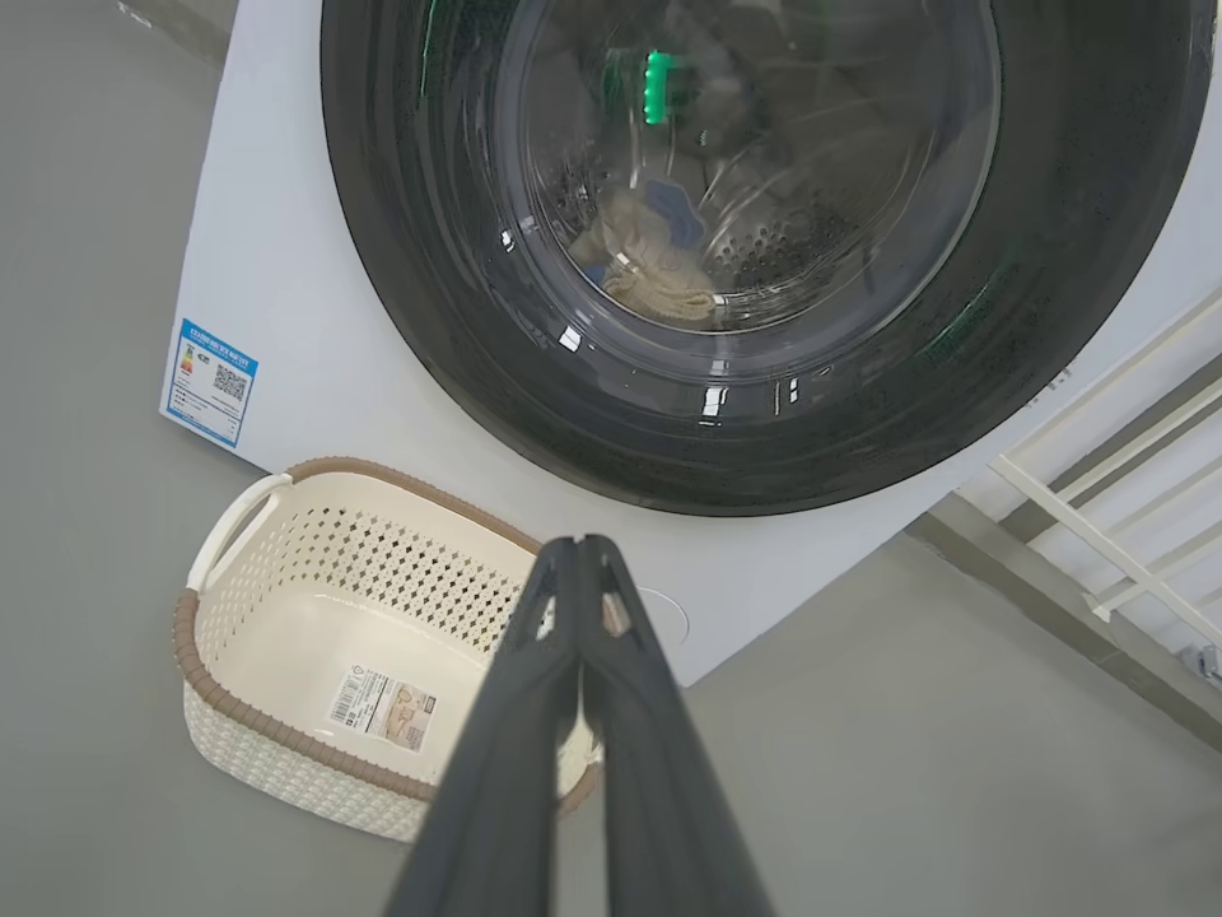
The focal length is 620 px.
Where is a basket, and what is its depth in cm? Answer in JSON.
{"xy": [351, 594], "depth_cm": 55.0}
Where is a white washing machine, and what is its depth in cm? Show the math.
Position in the image: (561, 237)
Edges: (172, 341), (1143, 341)
Size in pixels = 1143 - 172 = 971 px
Actual size: about 70.7 cm
Distance = focal length * actual size / size in pixels = 620 * 70.7 / 971 = 45.1 cm
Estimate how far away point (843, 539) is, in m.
0.514
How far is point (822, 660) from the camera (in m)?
0.888
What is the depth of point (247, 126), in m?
0.399
